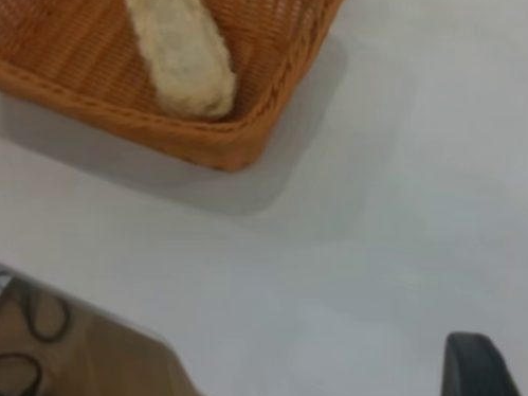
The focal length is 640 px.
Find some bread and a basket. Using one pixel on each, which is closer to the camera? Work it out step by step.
Bread: pixel (183, 50), depth ≈ 48.3 cm
Basket: pixel (50, 39), depth ≈ 54.4 cm
Depths: 48.3 < 54.4
Closer to the camera: bread
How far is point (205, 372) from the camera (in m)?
0.42
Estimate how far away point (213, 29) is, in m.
0.50
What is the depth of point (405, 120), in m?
0.53
